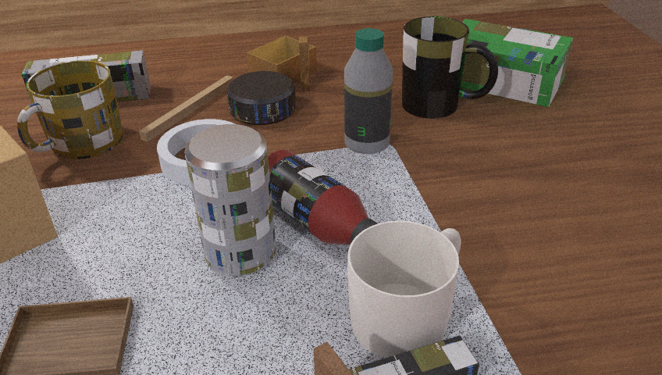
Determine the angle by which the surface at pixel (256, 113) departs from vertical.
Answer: Roughly 0°
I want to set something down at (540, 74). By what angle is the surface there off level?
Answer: Roughly 90°
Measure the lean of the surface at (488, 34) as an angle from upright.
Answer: Roughly 90°
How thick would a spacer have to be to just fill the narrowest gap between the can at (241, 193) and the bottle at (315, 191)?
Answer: Roughly 19 millimetres
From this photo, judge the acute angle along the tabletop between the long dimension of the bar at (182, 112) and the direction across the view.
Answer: Roughly 59°
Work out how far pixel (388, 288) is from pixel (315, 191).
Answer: Roughly 109 millimetres
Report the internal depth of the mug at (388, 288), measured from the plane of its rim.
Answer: Roughly 67 millimetres
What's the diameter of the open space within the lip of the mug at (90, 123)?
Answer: Roughly 84 millimetres
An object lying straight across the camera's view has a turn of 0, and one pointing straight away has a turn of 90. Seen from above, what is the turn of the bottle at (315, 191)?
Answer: Roughly 48°
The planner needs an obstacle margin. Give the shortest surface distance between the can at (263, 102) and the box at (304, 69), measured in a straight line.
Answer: Roughly 25 millimetres
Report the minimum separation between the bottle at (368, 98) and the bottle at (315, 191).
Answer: Roughly 87 millimetres
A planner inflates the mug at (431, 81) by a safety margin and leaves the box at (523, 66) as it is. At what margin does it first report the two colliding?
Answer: Roughly 24 millimetres
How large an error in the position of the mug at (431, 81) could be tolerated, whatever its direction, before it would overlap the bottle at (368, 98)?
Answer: Roughly 56 millimetres
